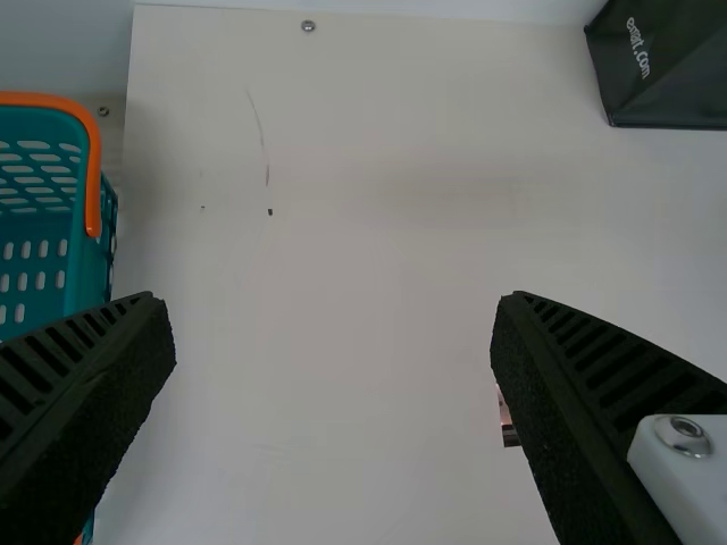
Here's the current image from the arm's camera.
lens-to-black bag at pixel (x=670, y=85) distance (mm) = 407
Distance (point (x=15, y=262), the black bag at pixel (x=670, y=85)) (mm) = 698
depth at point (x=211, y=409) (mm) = 342
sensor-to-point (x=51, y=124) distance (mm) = 356
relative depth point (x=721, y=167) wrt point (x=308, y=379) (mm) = 113
